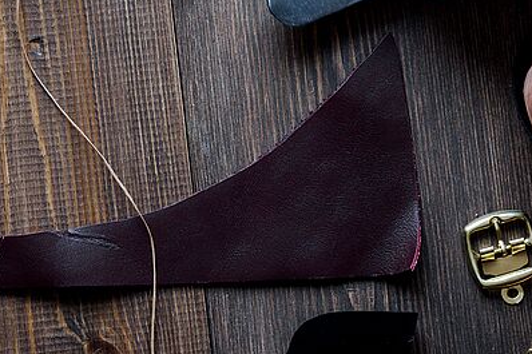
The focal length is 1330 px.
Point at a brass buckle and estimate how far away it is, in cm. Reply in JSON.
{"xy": [503, 253], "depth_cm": 57.5}
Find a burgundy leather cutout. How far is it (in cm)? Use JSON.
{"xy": [265, 210], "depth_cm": 57.4}
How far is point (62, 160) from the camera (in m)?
0.578
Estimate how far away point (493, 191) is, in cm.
58.1
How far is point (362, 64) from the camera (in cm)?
57.7
